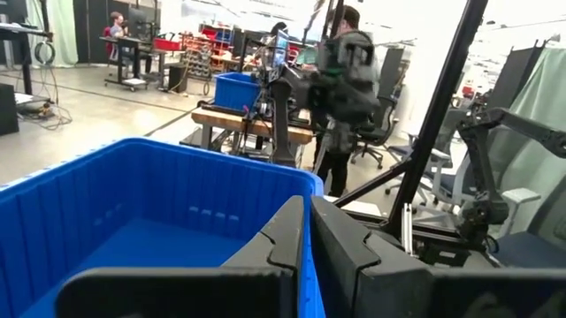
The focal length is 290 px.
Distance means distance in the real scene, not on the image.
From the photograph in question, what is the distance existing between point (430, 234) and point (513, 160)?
229.4 centimetres

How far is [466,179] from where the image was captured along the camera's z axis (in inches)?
101.67

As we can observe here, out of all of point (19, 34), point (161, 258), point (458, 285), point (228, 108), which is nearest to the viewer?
point (458, 285)

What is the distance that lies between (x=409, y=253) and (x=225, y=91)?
1811mm

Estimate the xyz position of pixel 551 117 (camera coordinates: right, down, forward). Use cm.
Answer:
(223.8, -37.3, 237.8)

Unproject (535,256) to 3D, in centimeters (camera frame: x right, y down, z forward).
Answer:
(142.2, 54.1, 160.6)

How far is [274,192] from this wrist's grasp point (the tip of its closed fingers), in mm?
549

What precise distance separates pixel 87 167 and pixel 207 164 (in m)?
0.227

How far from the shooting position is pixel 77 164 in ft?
1.640

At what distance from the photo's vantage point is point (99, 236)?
57.8cm

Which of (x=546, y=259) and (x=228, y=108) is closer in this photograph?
(x=546, y=259)

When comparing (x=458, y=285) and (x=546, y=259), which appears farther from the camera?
(x=546, y=259)

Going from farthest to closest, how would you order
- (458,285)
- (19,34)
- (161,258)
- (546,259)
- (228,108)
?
(19,34) > (228,108) > (546,259) > (161,258) > (458,285)

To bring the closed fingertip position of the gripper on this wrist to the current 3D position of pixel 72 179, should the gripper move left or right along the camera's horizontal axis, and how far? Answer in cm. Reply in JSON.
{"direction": "left", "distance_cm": 37.5}

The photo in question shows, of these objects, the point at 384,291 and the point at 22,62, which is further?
the point at 22,62

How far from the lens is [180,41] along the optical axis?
19.241 ft

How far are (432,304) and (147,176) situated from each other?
28.49 inches

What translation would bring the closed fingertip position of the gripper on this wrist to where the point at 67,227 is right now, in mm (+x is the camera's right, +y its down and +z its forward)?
(-388, 96, 383)

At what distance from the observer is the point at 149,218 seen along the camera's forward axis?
70.5 centimetres

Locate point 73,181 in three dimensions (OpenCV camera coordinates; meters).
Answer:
(-0.366, 0.035, 0.491)

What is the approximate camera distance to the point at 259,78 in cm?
220.1

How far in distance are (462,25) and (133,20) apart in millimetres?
6700

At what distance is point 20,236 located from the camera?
0.408m

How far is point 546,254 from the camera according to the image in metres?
1.640

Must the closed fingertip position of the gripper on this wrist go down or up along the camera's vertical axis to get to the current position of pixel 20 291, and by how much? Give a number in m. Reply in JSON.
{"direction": "down", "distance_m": 0.175}

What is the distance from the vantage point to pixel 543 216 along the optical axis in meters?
1.797

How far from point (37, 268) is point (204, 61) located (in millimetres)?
6071
